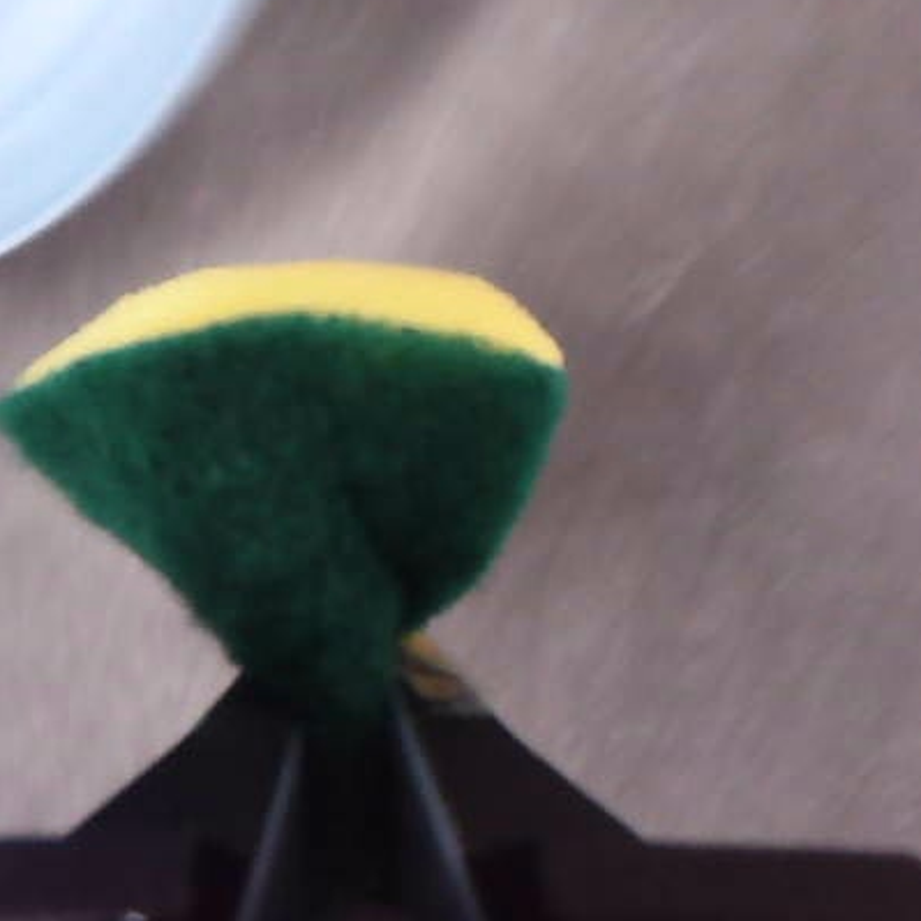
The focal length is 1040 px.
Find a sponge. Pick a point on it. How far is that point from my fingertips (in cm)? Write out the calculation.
Where the fingertips would meet: at (354, 690), depth ≈ 12.3 cm
Sponge: at (315, 437), depth ≈ 11.4 cm
Ahead = object depth - fingertip depth = 11.4 - 12.3 = -0.9 cm
Right of the fingertips ≈ -0.4 cm
Down from the fingertips ≈ -3.0 cm
Total distance = sqrt(ahead^2 + right^2 + down^2) = sqrt((-0.9)^2 + (-0.4)^2 + (-3.0)^2) = 3.2 cm
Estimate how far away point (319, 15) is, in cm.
28.3
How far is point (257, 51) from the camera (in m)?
0.280
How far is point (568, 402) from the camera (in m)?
0.280
